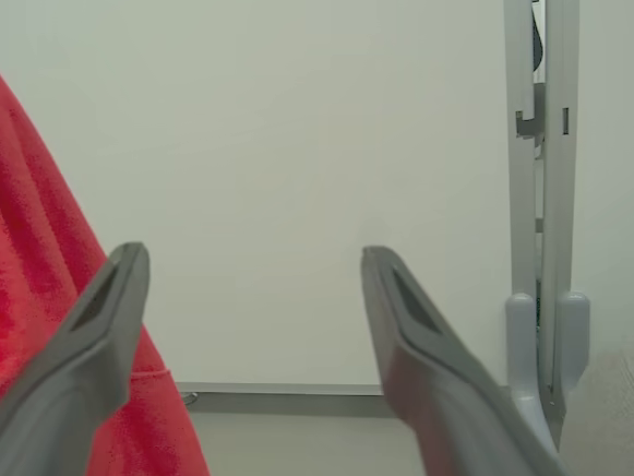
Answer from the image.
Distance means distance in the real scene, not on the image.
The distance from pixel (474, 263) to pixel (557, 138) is 204 mm.
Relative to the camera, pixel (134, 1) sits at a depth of 749 mm.
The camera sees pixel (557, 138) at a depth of 752 mm.
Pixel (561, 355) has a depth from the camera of 837 mm.
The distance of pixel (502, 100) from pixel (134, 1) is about 538 mm.
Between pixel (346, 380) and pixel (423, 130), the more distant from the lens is pixel (346, 380).
